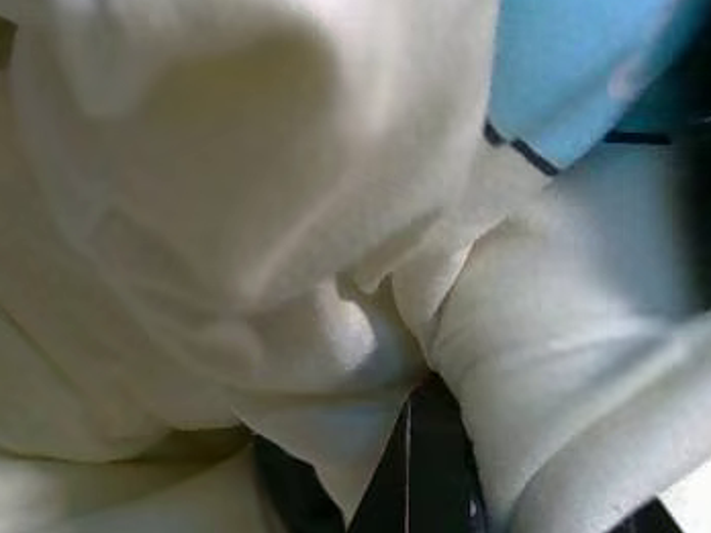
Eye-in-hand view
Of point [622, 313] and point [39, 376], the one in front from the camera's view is point [622, 313].
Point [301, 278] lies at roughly 0.085 metres from the camera.
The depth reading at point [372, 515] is 0.074 metres.
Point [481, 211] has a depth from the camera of 0.087 metres.
